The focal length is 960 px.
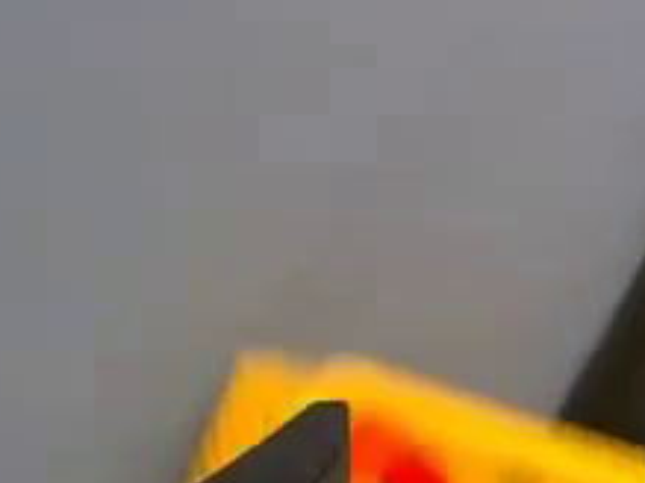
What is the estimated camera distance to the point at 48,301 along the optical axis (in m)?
0.252

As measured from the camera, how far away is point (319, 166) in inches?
10.01

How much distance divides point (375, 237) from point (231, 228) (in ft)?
0.130

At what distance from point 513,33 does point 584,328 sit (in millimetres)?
99

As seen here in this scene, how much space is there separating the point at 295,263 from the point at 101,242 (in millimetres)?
51

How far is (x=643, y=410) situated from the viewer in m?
0.316

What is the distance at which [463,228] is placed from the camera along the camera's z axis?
0.903 feet

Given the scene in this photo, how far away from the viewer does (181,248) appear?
0.254m

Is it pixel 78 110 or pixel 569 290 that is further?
pixel 569 290

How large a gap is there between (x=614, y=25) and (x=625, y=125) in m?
0.032

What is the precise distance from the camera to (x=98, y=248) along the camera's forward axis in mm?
251

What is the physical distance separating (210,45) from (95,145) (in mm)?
38

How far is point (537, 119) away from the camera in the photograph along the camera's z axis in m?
0.271

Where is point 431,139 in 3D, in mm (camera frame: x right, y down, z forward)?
(30, -28, 263)

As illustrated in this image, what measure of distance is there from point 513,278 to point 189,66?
115 millimetres

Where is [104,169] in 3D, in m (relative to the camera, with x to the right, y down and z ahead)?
(-0.055, -0.018, 0.246)

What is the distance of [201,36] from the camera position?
24.0 cm

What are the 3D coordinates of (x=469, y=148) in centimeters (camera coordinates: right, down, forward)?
(4.2, -2.6, 26.8)

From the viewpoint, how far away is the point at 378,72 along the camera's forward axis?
251 mm

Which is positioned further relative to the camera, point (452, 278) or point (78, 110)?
point (452, 278)
